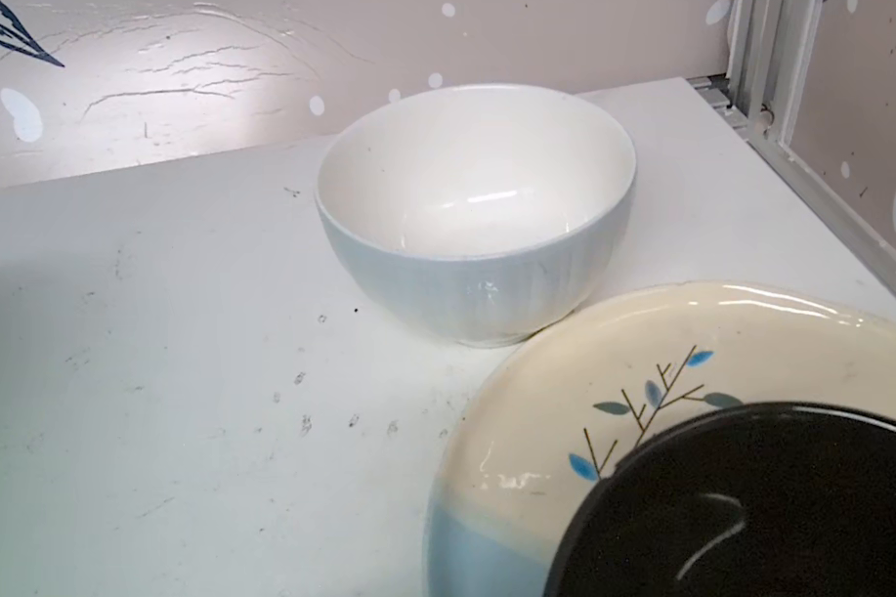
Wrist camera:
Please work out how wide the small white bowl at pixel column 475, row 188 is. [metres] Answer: About 0.117 metres.
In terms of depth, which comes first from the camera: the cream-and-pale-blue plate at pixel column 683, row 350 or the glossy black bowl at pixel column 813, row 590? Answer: The glossy black bowl.
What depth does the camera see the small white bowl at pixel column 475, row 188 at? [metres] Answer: About 0.312 metres.
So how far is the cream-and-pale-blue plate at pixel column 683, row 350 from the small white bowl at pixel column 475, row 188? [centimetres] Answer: About 12.6 centimetres.
